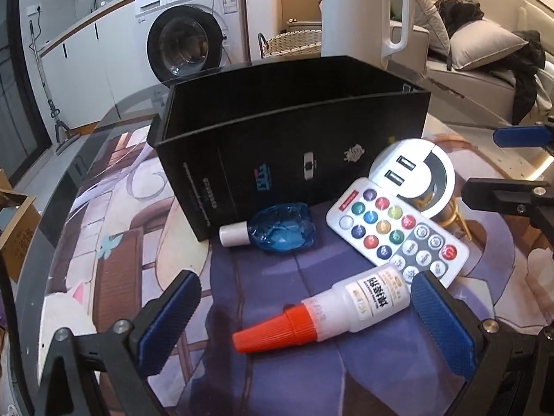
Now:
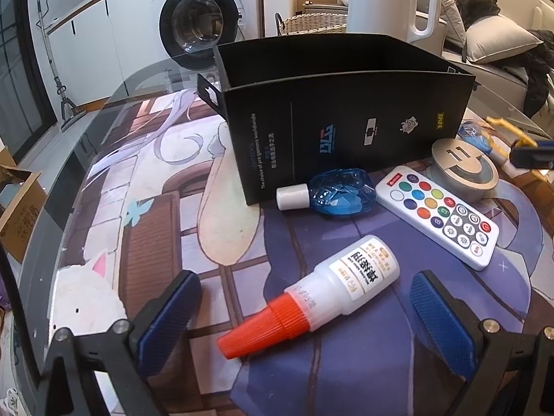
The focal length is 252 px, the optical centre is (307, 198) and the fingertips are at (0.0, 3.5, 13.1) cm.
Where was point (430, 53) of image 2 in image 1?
[391, 71]
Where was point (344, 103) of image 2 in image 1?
[275, 142]
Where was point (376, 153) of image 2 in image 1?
[322, 183]
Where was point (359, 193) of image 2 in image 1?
[299, 228]
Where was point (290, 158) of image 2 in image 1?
[229, 198]
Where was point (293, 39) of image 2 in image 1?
[247, 71]
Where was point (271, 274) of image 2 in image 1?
[213, 307]
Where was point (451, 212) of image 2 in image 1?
[405, 237]
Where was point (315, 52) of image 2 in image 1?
[262, 87]
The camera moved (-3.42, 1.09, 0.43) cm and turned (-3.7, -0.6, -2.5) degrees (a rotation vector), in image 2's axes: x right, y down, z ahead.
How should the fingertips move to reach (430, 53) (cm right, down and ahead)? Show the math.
In image 1: (391, 71)
Lens distortion: too large to triangulate
Estimated depth ~ 17.3 cm
Right of the camera ~ 10.8 cm
Down from the camera ~ -12.7 cm
Offset = (right, down, depth) - fingertips = (10.8, -12.7, 17.3) - (0.0, 3.5, 13.1) = (10.8, -16.2, 4.2) cm
Between the fingers? no
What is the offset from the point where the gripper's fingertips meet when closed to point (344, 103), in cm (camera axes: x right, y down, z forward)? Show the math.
In image 1: (275, 142)
Lens distortion: small
Without the rotation = (275, 142) rotated by (3.7, 0.6, 2.5) degrees = (280, 123)
Shift in x = 280 - 344 = -64 px
Pixels from centre = 280 - 307 = -27 px
Depth = (focal length * move right - pixels from centre * move ahead) / shift = (252 * (-3.42) - (-27) * 0.43) / (-64) = (-861.84 - (-11.61)) / (-64) = -850.23 / (-64) = 13.3 cm
Right of the camera ~ 2.1 cm
Down from the camera ~ -5.3 cm
Offset = (right, down, depth) - fingertips = (2.1, -5.3, 13.3) - (0.0, 3.5, 13.1) = (2.1, -8.8, 0.2) cm
Between the fingers? no
